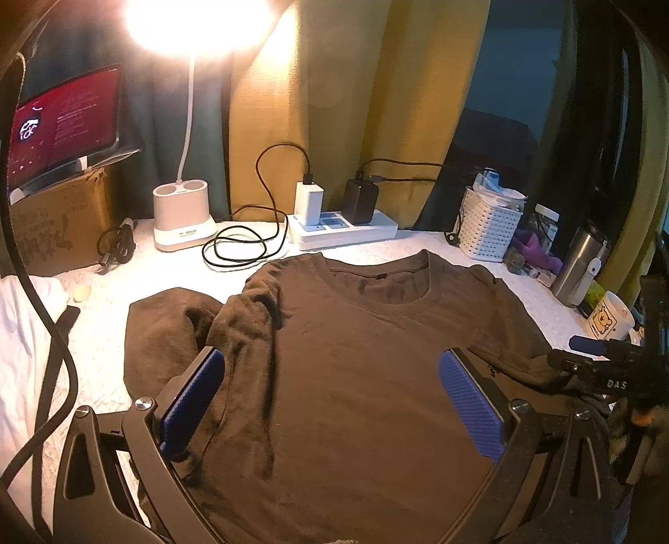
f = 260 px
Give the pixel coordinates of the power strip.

x=343, y=228

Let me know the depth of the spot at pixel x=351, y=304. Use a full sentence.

The camera is separated from the spot at pixel x=351, y=304 by 28.9 cm.

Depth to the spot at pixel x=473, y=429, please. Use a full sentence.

The distance from the camera to the spot at pixel x=473, y=429 comes out to 6.8 cm.

